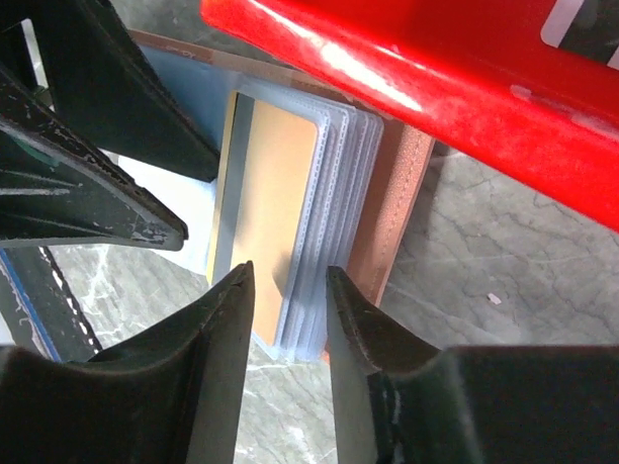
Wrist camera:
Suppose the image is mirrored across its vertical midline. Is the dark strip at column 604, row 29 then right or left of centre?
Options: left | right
left
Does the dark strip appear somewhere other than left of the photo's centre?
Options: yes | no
yes
